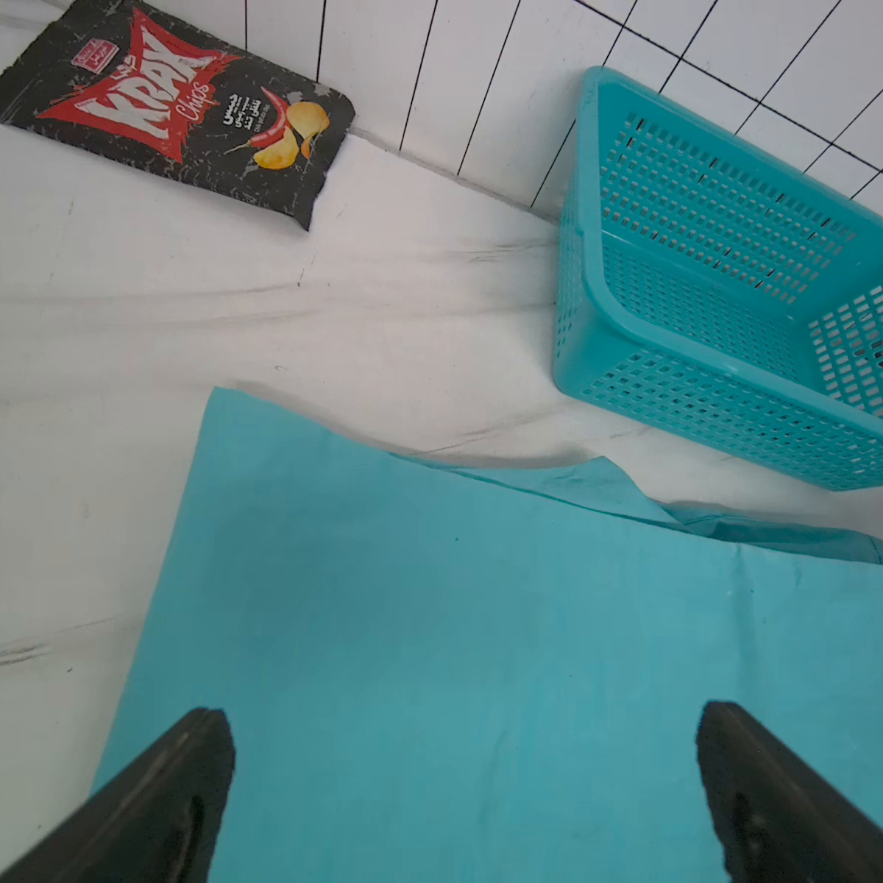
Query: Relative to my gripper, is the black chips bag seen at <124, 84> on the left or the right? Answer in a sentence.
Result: With respect to the fingers, the black chips bag seen at <124, 84> is located on the left.
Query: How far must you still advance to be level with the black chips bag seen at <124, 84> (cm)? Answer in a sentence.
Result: Ignoring sideways offset, the black chips bag seen at <124, 84> is ahead of the fingertips along the gripper's axis by 33.9cm.
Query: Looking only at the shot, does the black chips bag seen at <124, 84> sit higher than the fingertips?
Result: Yes.
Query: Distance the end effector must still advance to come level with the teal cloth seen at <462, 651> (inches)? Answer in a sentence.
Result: The axial distance from the jaws to the teal cloth seen at <462, 651> is 4.6in.
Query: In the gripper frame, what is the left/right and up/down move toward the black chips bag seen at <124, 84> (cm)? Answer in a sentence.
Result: To line the gripper up with the black chips bag seen at <124, 84> in its own frame, it should move 21.5cm to the left and 13.9cm up.
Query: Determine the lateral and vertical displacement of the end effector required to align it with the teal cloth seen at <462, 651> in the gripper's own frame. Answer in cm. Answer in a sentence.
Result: The in-plane displacement from the gripper axis to the teal cloth seen at <462, 651> amounts to 1.1cm to the right and 11.4cm down.
